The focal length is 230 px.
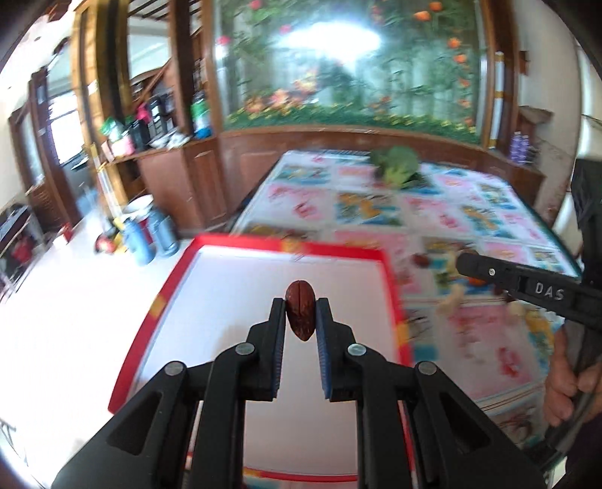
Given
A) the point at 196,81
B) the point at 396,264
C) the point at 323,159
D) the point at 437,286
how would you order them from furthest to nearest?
the point at 196,81, the point at 323,159, the point at 396,264, the point at 437,286

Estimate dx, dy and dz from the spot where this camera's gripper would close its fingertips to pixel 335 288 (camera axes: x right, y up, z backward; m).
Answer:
(0.044, -0.013, -0.136)

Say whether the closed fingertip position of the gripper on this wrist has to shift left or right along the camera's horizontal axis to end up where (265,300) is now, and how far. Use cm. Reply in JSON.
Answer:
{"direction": "left", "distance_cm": 3.7}

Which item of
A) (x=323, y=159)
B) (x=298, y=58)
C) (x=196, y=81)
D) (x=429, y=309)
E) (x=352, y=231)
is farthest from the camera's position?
(x=196, y=81)

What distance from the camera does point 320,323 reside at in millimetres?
98

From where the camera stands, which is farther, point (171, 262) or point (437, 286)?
point (171, 262)

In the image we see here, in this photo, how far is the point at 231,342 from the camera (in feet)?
0.688

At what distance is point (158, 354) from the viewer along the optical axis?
0.189m

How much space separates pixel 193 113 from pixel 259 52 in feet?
1.821

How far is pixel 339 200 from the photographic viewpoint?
44.6cm

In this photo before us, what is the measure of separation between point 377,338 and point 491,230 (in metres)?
0.368

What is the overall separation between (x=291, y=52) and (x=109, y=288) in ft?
6.409

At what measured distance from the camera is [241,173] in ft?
4.658

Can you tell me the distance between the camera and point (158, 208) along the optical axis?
4.612 ft

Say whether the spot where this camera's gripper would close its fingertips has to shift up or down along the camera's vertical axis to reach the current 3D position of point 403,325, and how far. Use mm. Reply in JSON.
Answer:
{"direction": "down", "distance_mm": 40}

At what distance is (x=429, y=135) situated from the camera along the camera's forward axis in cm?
112.3

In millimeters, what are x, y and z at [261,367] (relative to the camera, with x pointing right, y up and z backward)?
(-13, -41, -71)

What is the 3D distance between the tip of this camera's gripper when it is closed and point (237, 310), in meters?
0.133

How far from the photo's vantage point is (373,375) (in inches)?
2.45

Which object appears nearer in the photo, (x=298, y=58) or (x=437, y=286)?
(x=437, y=286)

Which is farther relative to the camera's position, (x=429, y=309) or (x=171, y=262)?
(x=171, y=262)

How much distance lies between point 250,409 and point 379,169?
52.8 centimetres

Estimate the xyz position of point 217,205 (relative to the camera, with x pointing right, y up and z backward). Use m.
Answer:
(-0.565, 0.292, -1.527)

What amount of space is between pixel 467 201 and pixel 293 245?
17.96 inches

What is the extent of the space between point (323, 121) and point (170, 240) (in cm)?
128.2

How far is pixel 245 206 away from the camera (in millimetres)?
422

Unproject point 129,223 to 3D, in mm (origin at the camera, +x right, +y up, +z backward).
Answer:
(-1135, 166, -1254)
